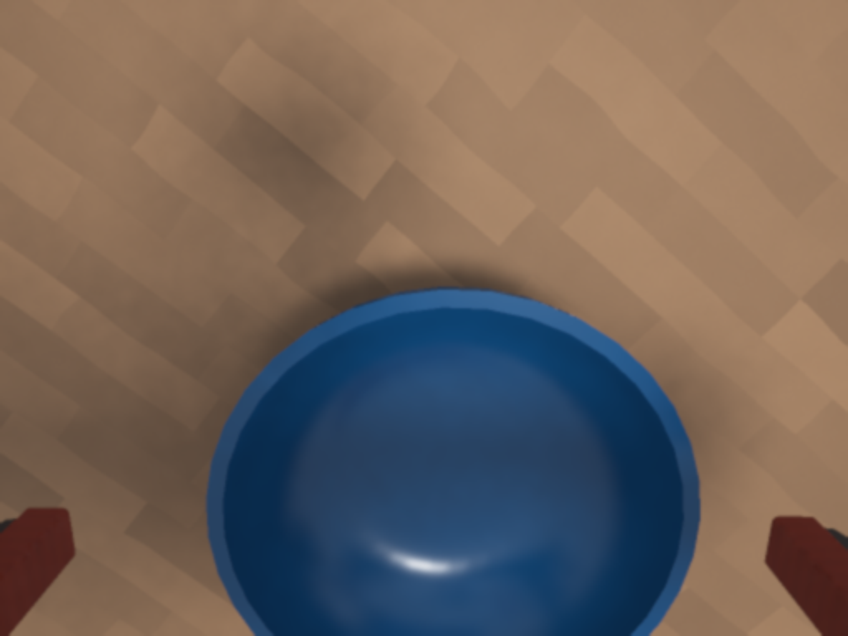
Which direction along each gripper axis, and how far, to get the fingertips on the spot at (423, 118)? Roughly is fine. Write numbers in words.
right by zero millimetres, up by sixty millimetres, forward by forty-seven millimetres
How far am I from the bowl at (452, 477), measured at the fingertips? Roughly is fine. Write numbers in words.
forty-seven millimetres
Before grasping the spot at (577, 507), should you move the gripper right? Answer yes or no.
yes
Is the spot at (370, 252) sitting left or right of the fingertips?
left
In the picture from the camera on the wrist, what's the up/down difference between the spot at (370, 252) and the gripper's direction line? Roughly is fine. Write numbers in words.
up by thirty-four millimetres
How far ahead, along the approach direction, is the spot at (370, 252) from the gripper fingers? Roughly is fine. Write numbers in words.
forty-eight millimetres
